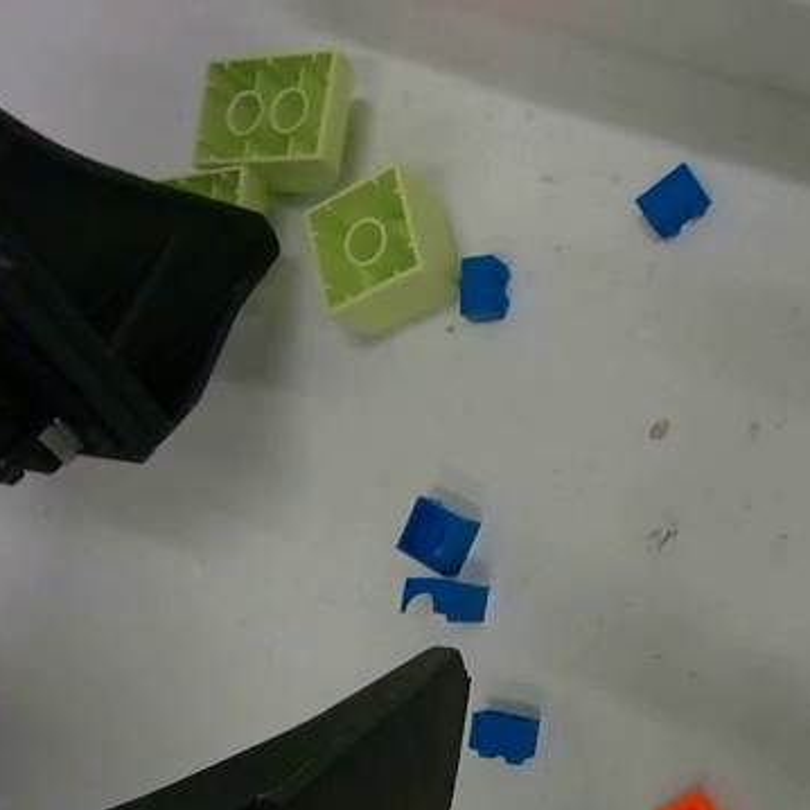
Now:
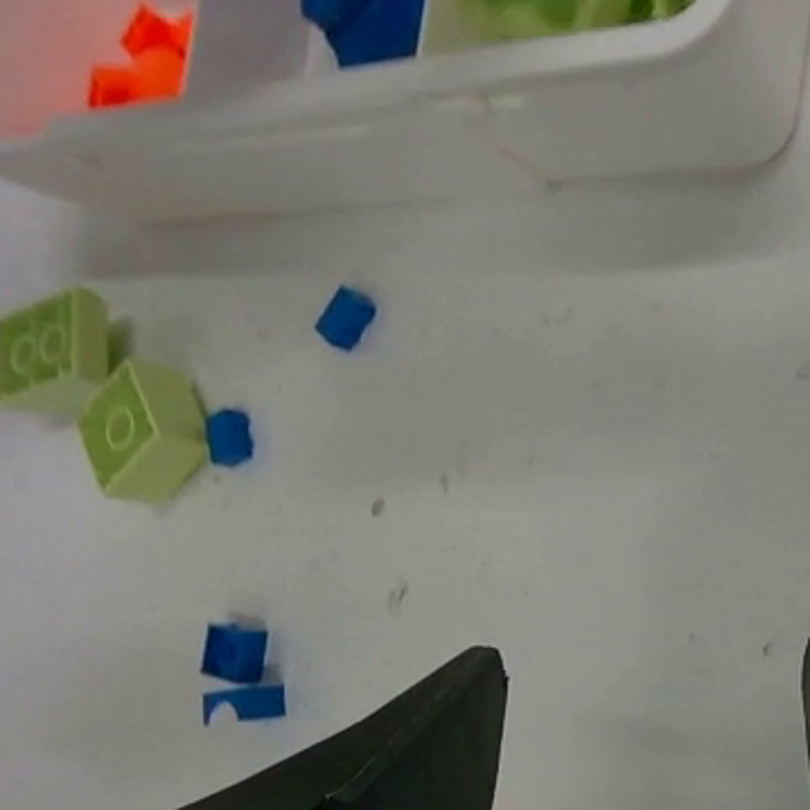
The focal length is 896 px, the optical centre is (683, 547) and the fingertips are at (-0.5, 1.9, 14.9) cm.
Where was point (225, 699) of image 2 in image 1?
[427, 589]
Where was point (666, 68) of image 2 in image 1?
out of view
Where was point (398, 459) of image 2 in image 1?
[695, 381]
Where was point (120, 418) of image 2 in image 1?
[367, 230]
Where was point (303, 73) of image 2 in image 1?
out of view
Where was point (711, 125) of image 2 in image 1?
out of view
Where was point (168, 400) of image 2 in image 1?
[430, 227]
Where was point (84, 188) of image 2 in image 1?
out of view
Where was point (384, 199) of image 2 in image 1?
[759, 76]
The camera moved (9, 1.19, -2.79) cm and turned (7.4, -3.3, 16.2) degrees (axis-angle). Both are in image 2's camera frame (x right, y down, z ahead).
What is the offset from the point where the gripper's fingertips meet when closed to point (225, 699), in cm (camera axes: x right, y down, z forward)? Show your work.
Match in image 1: (427, 589)
Lens distortion: small
Without the rotation = (427, 589) rotated by (-7.4, 3.3, -16.2) degrees = (515, 767)
Shift in x = 515 − 225 = 290 px
Pixels from centre = 515 − 683 = -168 px
Depth = (focal length × move right − pixels from centre × move ahead) ÷ shift = (896 × 9 − (-168) × (-2.79)) ÷ 290 = (8064 − 468.72) ÷ 290 = 7595.28 ÷ 290 = 26.2 cm
Right of the camera = (x − centre x) × depth ÷ focal length = (225 − 683) × 26.2 ÷ 896 = -13.4 cm
Down from the camera = (y − centre y) × depth ÷ focal length = (699 − 547) × 26.2 ÷ 896 = 4.4 cm
From the fingertips = (right, down, depth) − fingertips = (-13.4, 4.4, 26.2) − (-0.5, 1.9, 14.9) = (-12.9, 2.5, 11.3) cm
If I closed now, would that point be between the fingertips? no
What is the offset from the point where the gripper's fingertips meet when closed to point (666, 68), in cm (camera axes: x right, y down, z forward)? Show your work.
Match in image 1: out of view, so can't triangulate
Depth by eye ≈ 16.2 cm
Right of the camera = (x − centre x) × depth ÷ focal length = (666 − 683) × 16.2 ÷ 896 = -0.3 cm
Down from the camera = (y − centre y) × depth ÷ focal length = (68 − 547) × 16.2 ÷ 896 = -8.7 cm
From the fingertips = (right, down, depth) − fingertips = (-0.3, -8.7, 16.2) − (-0.5, 1.9, 14.9) = (0.2, -10.6, 1.3) cm
If I closed now, would that point be between the fingertips? no
